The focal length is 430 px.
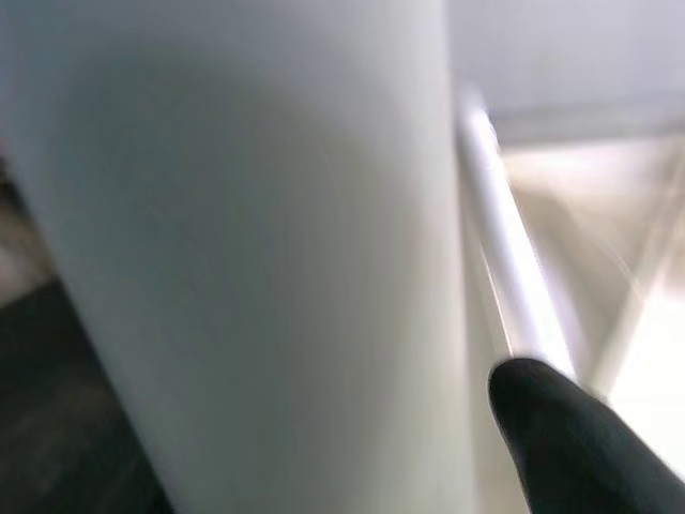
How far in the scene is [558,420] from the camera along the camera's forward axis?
0.08m

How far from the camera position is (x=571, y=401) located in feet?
0.25

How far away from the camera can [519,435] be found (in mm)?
86

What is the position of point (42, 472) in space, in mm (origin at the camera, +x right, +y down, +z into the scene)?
(-35, 26, 50)

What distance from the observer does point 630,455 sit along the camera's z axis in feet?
0.21

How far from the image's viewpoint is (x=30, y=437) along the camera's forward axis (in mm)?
57

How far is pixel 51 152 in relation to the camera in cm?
11.1

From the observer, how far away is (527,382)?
85mm

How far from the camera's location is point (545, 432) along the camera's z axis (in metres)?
0.08

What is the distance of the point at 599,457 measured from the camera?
0.07 metres
